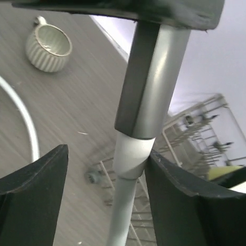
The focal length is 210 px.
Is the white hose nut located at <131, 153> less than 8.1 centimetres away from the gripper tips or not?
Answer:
Yes
